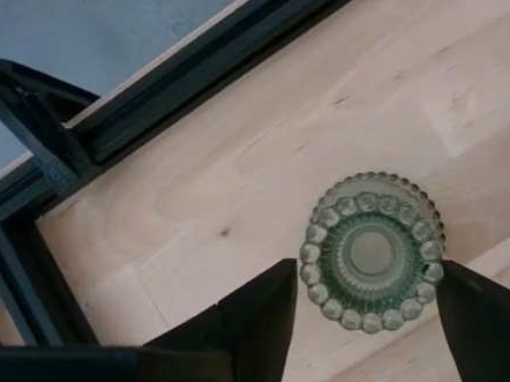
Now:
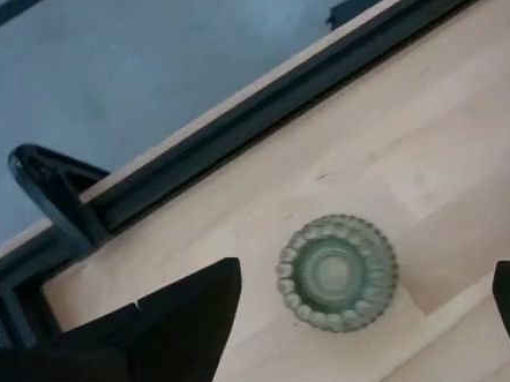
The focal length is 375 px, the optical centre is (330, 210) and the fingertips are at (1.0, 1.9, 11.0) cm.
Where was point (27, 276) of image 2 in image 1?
[14, 210]
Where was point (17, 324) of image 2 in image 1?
[8, 261]
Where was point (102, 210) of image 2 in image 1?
[87, 139]
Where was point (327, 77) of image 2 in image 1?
out of view
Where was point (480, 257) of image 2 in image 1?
out of view
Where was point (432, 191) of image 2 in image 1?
[475, 118]
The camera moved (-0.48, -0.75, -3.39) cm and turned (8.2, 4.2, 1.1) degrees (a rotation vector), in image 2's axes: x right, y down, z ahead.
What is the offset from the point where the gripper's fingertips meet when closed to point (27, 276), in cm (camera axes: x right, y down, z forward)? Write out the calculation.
Match in image 1: (14, 210)
Lens distortion: small
Corrected for the turn = (14, 210) rotated by (-8.2, -4.2, -1.1) degrees = (-40, 273)
Disparity in x = -40 - 27 = -67 px
Pixels from centre = -40 - 330 = -370 px
Depth = (focal length · move right - pixels from centre · move ahead) / disparity = (375 · (-0.48) - (-370) · (-3.39)) / (-67) = (-180 - 1254.3) / (-67) = -1434.3 / (-67) = 21.4 cm
Right of the camera ≈ -17.6 cm
Down from the camera ≈ 3.8 cm
Offset = (right, down, depth) - fingertips = (-17.6, 3.8, 21.4) - (1.0, 1.9, 11.0) = (-18.6, 1.9, 10.4) cm
Would the fingertips close on that exact spot? no
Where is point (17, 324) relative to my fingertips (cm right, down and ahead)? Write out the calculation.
Match in image 1: (8, 261)
Lens distortion: small
Corrected for the turn = (8, 261) rotated by (-8.2, -4.2, -1.1) degrees = (-54, 330)
Disparity in x = -54 - 17 = -71 px
Pixels from centre = -54 - 330 = -384 px
Depth = (focal length · move right - pixels from centre · move ahead) / disparity = (375 · (-0.48) - (-384) · (-3.39)) / (-71) = (-180 - 1301.76) / (-71) = -1481.76 / (-71) = 20.9 cm
Right of the camera ≈ -17.7 cm
Down from the camera ≈ 6.4 cm
Offset = (right, down, depth) - fingertips = (-17.7, 6.4, 20.9) - (1.0, 1.9, 11.0) = (-18.7, 4.5, 9.9) cm
Would the fingertips close on that exact spot? no
